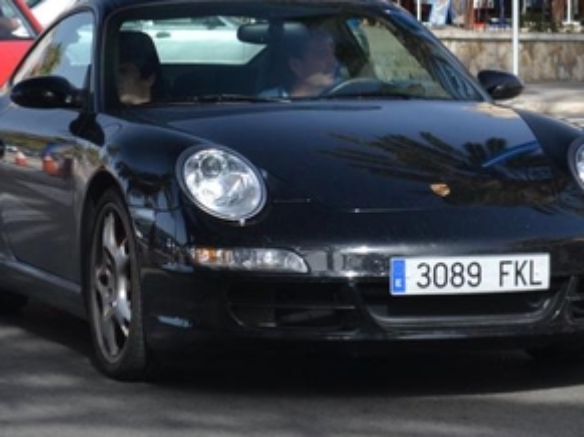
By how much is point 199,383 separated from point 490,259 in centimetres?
117

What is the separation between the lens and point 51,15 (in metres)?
23.3

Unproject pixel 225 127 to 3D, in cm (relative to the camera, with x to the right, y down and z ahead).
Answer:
(-22, -31, 841)

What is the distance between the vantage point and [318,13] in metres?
9.40

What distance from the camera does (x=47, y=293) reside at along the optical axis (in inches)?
364

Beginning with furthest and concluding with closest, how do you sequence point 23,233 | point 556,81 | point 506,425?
point 556,81 > point 23,233 > point 506,425

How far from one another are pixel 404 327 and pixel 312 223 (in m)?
0.44

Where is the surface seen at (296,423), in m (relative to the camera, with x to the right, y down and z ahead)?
(0.01, 0.62, 7.64)

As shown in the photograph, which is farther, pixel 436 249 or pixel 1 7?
pixel 1 7

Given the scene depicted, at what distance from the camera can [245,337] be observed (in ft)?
25.9

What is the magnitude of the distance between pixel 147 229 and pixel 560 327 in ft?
4.49

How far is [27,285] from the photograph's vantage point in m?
9.48

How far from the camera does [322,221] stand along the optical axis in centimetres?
786

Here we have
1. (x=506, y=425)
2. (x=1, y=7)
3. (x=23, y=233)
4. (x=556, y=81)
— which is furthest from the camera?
(x=556, y=81)

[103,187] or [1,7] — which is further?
[1,7]

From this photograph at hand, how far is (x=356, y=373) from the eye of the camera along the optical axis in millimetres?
8649

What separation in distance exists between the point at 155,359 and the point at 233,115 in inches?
35.8

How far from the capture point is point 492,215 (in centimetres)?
796

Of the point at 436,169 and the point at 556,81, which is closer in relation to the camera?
the point at 436,169

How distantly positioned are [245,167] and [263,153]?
138mm

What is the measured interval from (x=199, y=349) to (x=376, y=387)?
0.66m

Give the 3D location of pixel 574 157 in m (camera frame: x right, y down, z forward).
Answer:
(0.95, -0.21, 8.41)

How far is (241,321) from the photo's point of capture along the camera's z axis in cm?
791
